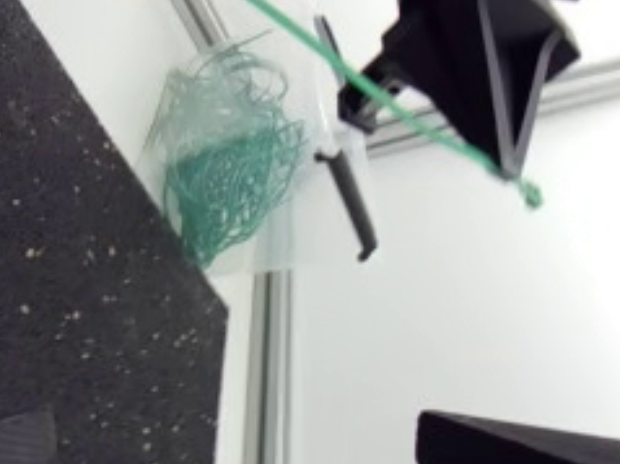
Query: is the camera less than 800 millimeters away from pixel [99, 172]
(yes/no)
Result: yes
Query: Tell me how far into the scene pixel [618, 104] sits, measured from the camera. Give it in millimetres. Reply in plain English.
Result: The depth of pixel [618, 104] is 809 millimeters.
Query: Depth estimate for pixel [504, 198], please. Give it in millimetres. Reply in plain English.
Result: Seen from the camera, pixel [504, 198] lies at a depth of 758 millimeters.
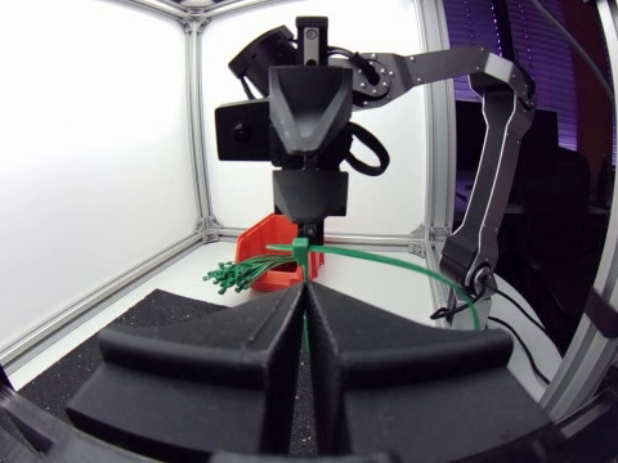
Query: is the camera less than 300 millimeters away from pixel [251, 281]
(yes/no)
Result: no
Query: Tell me how far into the scene pixel [291, 290] sits, measured from the camera. Give it in millimetres. Reply in plain English.
Result: The depth of pixel [291, 290] is 96 millimeters.
Query: Depth estimate for pixel [233, 154], please. Give it in millimetres. Reply in plain English.
Result: Seen from the camera, pixel [233, 154] lies at a depth of 211 millimeters.
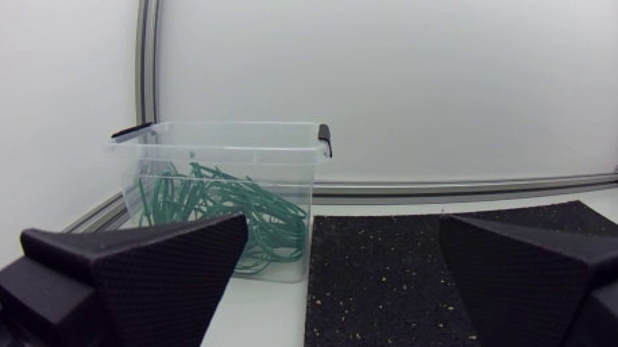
Query: is the camera less than 1000 millimeters away from pixel [478, 201]
(yes/no)
Result: yes
Query: Tell me how far into the scene pixel [320, 61] sits, measured from the camera. Give it in millimetres. Reply in plain English.
Result: The depth of pixel [320, 61] is 579 millimeters.
Query: Depth estimate for pixel [251, 209], please. Give it in millimetres. Reply in plain English.
Result: Seen from the camera, pixel [251, 209] lies at a depth of 332 millimeters.
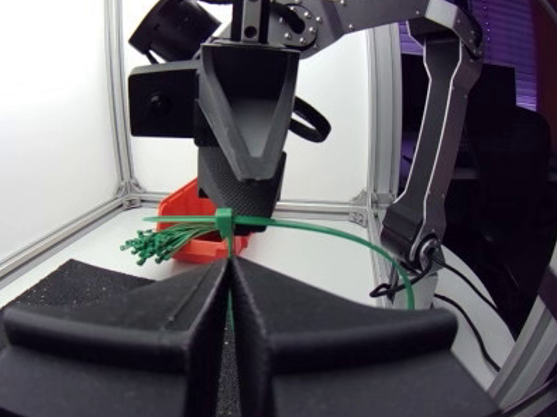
Query: is the camera less than 1000 millimeters away from pixel [306, 83]
(yes/no)
Result: yes
Query: Tell me how far into the scene pixel [52, 16] sits, measured from the camera. Give it in millimetres. Reply in plain English.
Result: The depth of pixel [52, 16] is 525 millimeters.
Query: Depth estimate for pixel [102, 324], please. Give it in millimetres. Reply in plain English.
Result: Seen from the camera, pixel [102, 324] lies at a depth of 38 millimeters.
